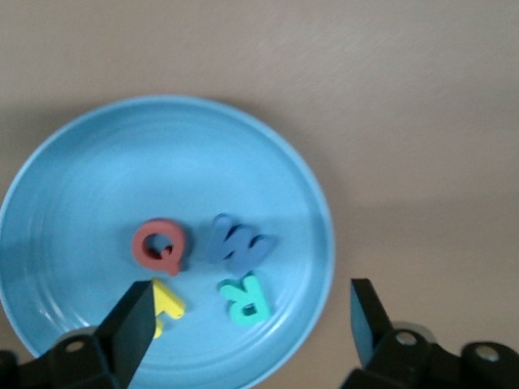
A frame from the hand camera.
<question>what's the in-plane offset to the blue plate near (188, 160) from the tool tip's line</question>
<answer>Left by 1.7 in and up by 1.6 in.</answer>
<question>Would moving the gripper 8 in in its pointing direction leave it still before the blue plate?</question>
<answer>Nope.</answer>
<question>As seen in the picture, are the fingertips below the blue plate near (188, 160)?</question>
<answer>Yep.</answer>
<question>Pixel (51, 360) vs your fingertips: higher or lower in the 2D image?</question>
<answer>Lower.</answer>
